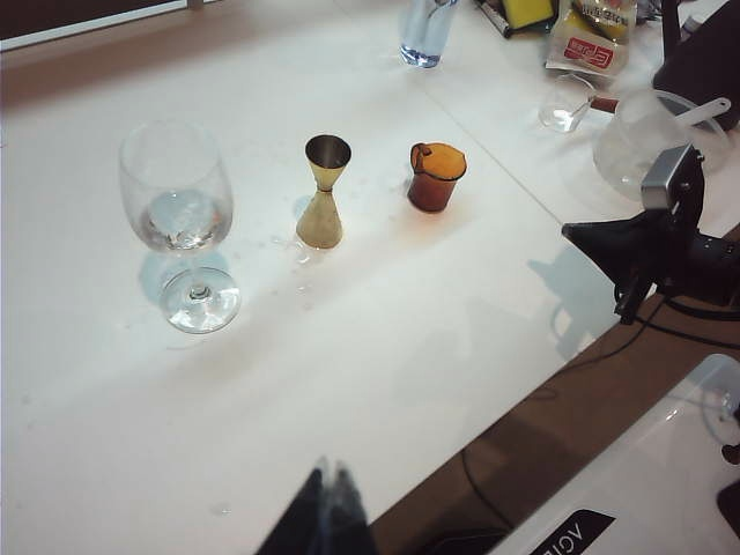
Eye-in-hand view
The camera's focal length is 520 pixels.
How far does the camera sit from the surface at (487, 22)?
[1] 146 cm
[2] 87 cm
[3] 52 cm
2
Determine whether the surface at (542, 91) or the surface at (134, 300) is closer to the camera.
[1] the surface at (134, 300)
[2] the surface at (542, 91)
1
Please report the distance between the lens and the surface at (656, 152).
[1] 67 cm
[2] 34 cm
1
